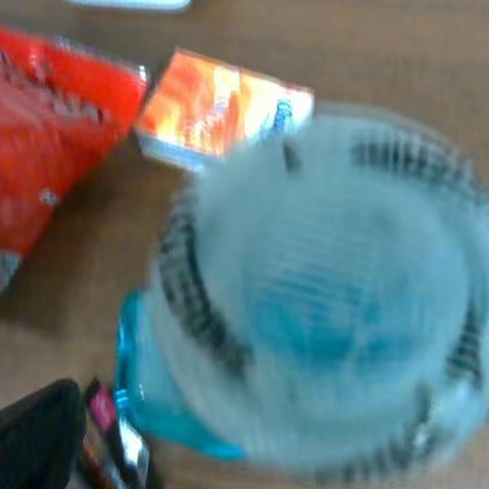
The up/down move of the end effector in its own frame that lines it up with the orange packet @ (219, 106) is 43mm up.
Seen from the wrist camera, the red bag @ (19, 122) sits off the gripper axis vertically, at 41mm up.
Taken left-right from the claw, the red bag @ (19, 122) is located 116mm to the left.
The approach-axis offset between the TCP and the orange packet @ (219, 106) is 150mm.
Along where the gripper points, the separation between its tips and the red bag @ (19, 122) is 114mm.
